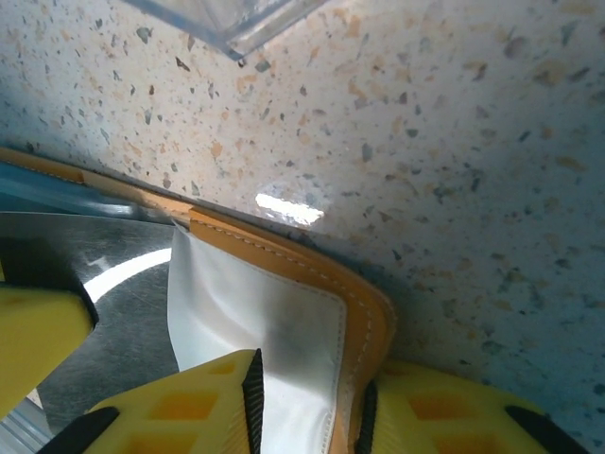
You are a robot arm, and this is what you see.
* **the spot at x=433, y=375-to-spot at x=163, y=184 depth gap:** 24 millimeters
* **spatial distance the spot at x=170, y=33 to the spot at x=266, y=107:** 27 millimeters
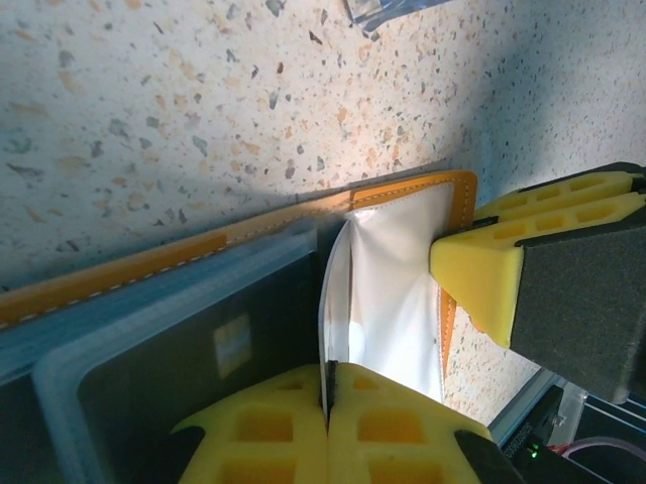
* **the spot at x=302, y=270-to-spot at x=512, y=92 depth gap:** 61 millimeters
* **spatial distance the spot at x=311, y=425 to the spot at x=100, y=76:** 66 millimeters
